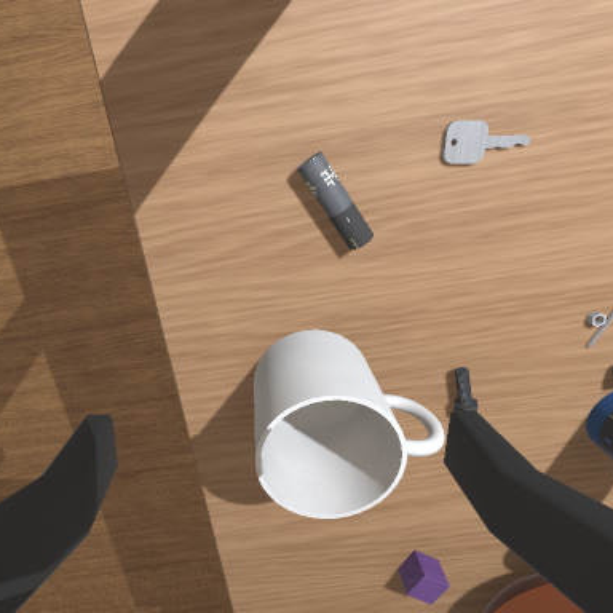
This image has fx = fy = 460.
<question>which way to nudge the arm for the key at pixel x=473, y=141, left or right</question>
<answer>Right.</answer>
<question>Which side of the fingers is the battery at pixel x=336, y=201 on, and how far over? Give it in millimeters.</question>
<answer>Right 46 millimeters.</answer>
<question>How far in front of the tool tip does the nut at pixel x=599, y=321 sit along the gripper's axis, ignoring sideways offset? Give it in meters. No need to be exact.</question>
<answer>Roughly 0.19 meters.</answer>
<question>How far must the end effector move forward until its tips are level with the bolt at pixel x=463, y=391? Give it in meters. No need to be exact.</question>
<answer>Roughly 0.18 meters.</answer>
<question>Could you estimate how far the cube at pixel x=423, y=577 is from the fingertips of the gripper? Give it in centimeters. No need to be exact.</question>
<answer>Roughly 34 centimeters.</answer>
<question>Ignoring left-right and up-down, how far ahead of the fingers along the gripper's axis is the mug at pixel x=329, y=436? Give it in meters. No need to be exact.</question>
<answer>Roughly 0.18 meters.</answer>
